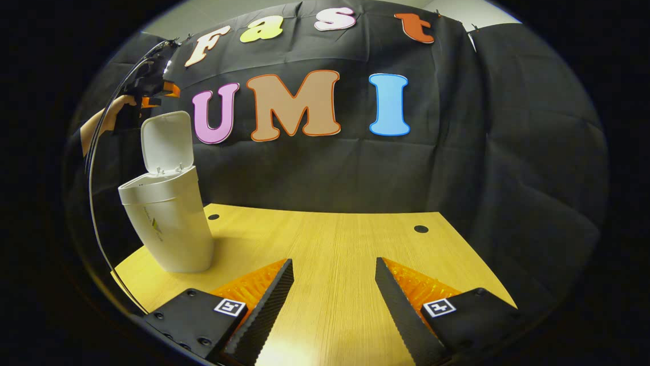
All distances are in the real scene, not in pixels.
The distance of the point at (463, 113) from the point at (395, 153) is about 403 millimetres.
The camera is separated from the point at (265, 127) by 663 millimetres.
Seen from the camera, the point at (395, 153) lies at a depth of 671 millimetres.
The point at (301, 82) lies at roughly 607 millimetres from the camera.
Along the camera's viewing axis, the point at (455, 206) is 719 millimetres out.
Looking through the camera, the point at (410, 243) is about 510 millimetres away.
